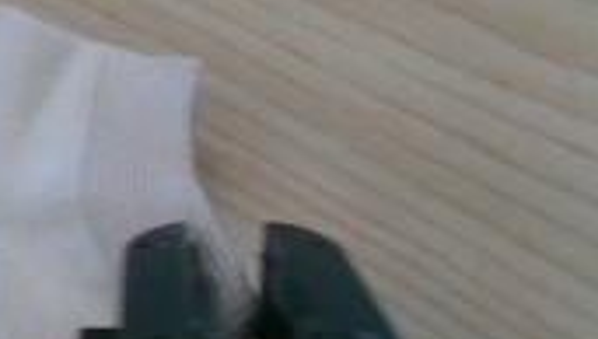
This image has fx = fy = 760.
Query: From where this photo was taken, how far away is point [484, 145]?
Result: 15.2 cm
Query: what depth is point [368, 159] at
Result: 14.9 cm
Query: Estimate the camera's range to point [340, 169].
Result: 14.8 cm
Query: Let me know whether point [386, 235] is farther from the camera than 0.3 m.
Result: No
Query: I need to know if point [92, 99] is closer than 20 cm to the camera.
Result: Yes
